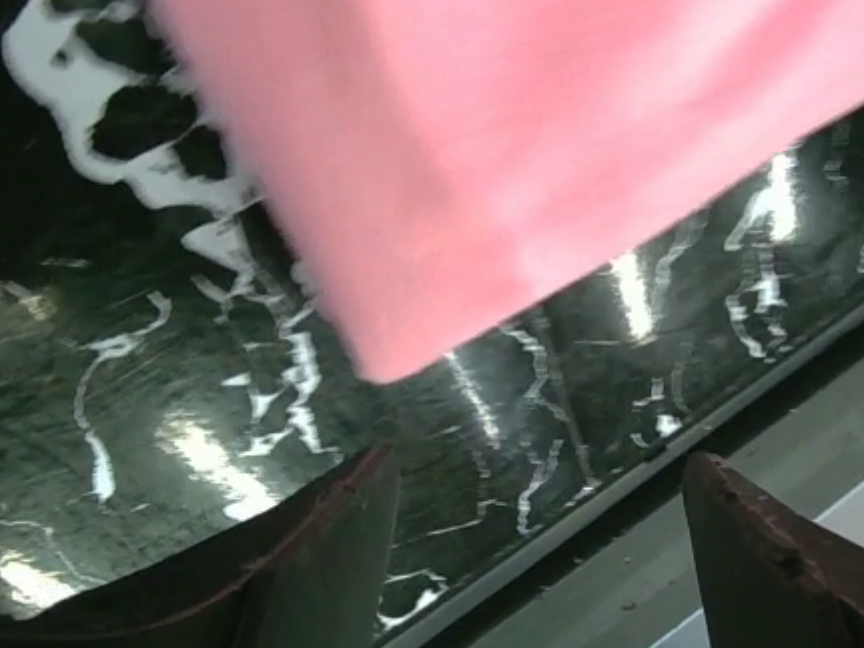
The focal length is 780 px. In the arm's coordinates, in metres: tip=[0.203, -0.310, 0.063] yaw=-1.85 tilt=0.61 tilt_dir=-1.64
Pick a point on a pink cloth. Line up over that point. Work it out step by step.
Pink cloth: at (478, 85)
Spot straight below the gripper: (416, 324)
Offset right in the image ≈ 0.000 m
Offset up in the image ≈ 0.069 m
Image right, in the arm's axes = (cos(yaw), sin(yaw)) = (cos(-1.85), sin(-1.85)) = (-0.276, -0.961)
Image up, in the arm's axes = (-sin(yaw), cos(yaw)) = (0.961, -0.276)
Move = offset right × image right + offset up × image up = 0.000 × (-0.276, -0.961) + 0.069 × (0.961, -0.276) = (0.066, -0.019) m
New position = tip + move = (0.203, -0.310) + (0.066, -0.019) = (0.269, -0.329) m
Length of the move = √(0.066² + (-0.019)²) = 0.069 m
Lined up to begin with (within 0.02 m)? 0.069 ≥ 0.02, so no
